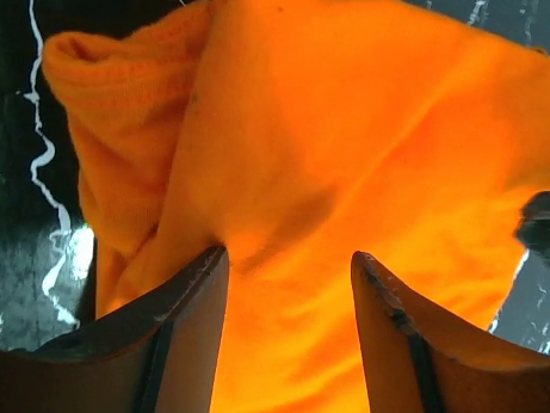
| the orange cloth at (300, 123) L-R distance from jaws | Right 0.3 cm |
| fingertip approach offset of the orange cloth at (300, 123) | 1.8 cm |
